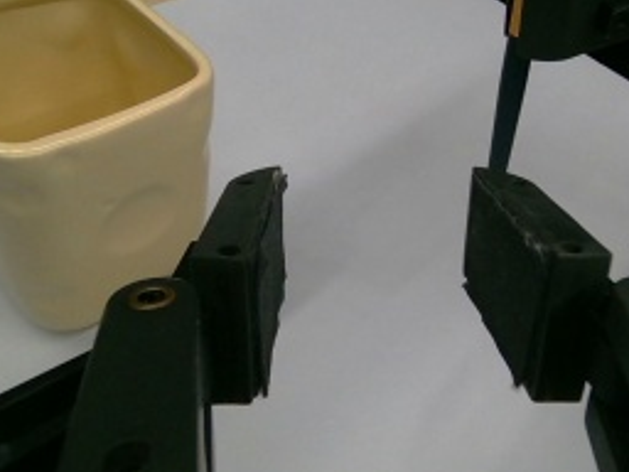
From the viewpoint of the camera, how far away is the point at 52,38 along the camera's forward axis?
0.215 m

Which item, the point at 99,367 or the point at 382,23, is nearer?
the point at 99,367

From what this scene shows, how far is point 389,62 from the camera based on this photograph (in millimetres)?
414

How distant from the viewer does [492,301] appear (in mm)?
94

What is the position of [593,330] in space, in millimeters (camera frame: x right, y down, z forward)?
(41, 14, 77)

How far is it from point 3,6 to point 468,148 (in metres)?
0.281

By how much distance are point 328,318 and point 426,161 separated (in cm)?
14.2

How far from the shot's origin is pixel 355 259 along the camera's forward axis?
28.8cm

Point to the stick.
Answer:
[504,104]

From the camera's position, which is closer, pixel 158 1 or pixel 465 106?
pixel 465 106

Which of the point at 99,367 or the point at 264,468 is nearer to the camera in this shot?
the point at 99,367

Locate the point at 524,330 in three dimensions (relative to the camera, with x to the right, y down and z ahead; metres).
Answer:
(0.033, 0.015, 0.082)

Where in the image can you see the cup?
(55,141)

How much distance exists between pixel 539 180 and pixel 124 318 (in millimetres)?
344

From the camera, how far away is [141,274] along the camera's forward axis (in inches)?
9.02

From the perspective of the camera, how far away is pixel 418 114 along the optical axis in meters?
0.379

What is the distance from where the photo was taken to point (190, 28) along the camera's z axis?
388 mm

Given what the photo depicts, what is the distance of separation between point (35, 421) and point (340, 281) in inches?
8.38

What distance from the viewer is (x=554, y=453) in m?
0.242
